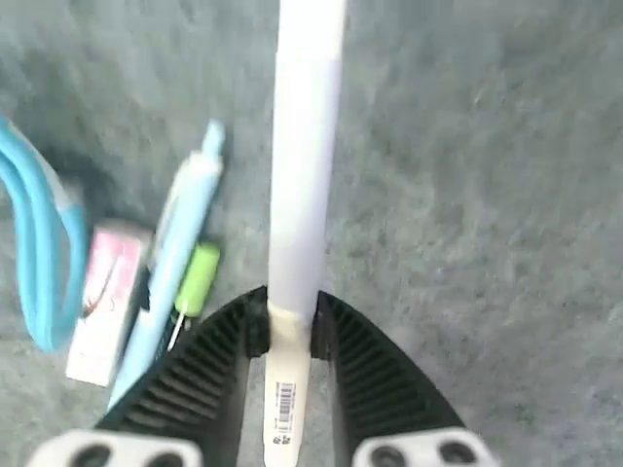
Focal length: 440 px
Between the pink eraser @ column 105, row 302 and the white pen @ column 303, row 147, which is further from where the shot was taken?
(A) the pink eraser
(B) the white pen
A
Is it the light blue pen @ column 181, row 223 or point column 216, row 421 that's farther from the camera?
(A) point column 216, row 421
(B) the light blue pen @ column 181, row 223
B
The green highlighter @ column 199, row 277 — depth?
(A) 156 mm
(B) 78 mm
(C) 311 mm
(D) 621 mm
A
